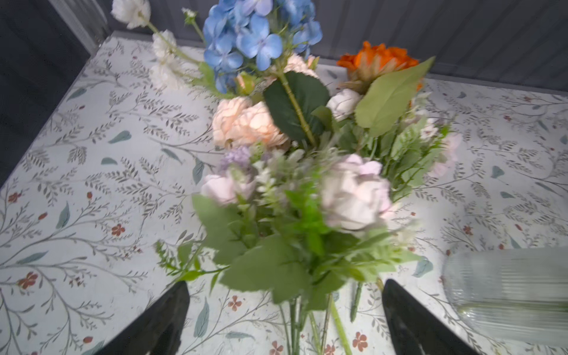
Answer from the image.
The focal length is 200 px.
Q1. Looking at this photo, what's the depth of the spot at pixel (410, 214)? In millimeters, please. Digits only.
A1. 288

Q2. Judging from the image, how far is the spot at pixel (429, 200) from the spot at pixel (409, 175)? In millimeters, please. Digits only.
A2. 78

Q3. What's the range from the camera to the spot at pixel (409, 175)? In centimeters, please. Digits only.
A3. 25.8

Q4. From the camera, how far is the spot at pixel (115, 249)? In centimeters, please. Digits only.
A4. 23.5

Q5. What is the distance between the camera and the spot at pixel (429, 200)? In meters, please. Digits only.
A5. 0.299

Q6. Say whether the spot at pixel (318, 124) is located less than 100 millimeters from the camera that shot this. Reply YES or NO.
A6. NO

